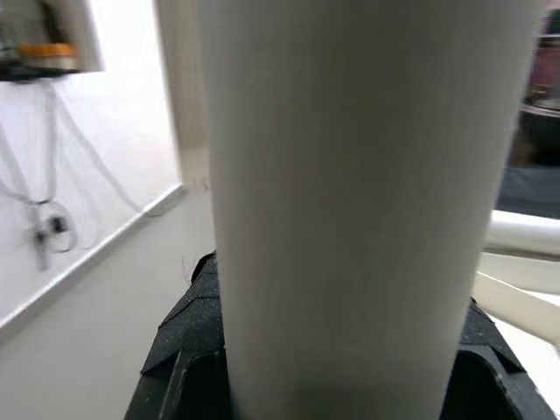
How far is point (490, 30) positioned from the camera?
0.043 meters

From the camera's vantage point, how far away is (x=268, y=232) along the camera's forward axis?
2.08 inches

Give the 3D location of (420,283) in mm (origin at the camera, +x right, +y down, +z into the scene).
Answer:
(21, 12, 52)

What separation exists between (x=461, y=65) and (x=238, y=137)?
0.101 ft

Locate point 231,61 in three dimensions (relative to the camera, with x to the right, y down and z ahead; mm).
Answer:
(-7, -20, 48)

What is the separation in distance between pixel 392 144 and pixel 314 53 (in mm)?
16

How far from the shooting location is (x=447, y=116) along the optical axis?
0.045m

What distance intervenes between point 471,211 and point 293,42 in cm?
3.4

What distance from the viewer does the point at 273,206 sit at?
5.1 cm

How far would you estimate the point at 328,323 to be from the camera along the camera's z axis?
0.181 feet

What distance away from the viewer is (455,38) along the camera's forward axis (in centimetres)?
4.3

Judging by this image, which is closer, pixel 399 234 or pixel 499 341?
pixel 399 234

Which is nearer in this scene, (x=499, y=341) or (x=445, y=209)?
(x=445, y=209)

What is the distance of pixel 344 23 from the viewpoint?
0.143 ft

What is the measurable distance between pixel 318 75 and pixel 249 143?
0.043ft

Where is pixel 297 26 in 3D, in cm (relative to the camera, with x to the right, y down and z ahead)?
(0.2, -2.3, 4.5)

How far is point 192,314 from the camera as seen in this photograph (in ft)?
0.237

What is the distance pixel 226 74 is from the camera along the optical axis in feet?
0.161

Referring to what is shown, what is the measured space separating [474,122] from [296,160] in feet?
0.079

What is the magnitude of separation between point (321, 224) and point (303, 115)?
15 millimetres

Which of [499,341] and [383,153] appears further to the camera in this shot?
[499,341]
